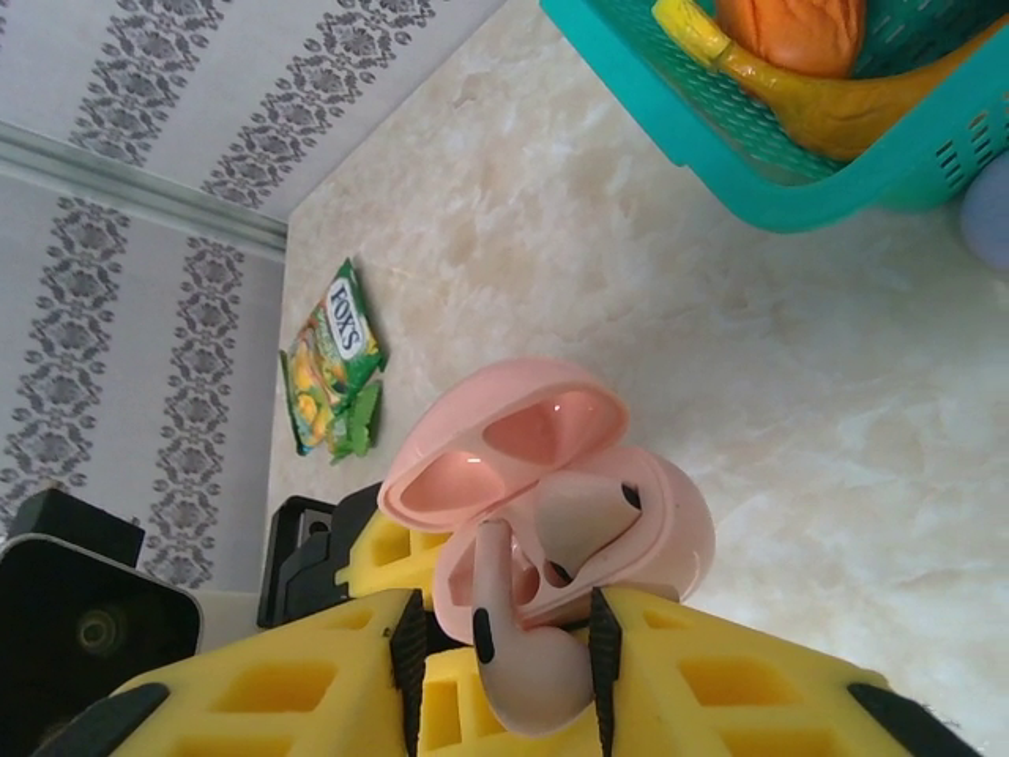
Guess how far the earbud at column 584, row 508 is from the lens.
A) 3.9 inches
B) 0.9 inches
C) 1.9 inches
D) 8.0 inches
A) 3.9 inches
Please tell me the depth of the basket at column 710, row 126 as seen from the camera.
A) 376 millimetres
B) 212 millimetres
B) 212 millimetres
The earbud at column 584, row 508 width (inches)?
0.6 inches.
